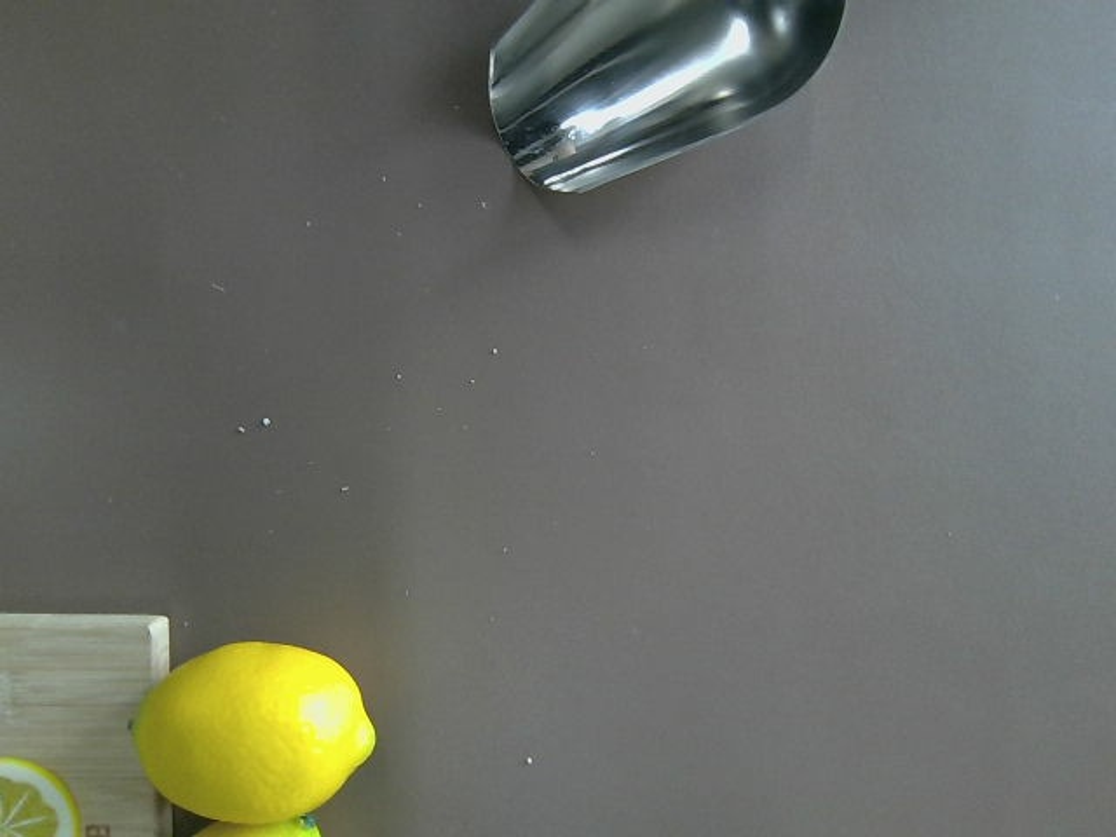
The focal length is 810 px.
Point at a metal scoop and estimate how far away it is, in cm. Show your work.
Location: (605, 88)
Opposite edges: (490, 95), (790, 95)
Size in pixels = 790 - 490 = 300 px
Real size ≈ 12.1 cm
Distance from the camera = focal length · real size / size in pixels = 810 · 12.1 / 300 = 32.7 cm
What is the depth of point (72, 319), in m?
0.345
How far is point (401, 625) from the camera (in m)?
0.355
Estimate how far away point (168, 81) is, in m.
0.344
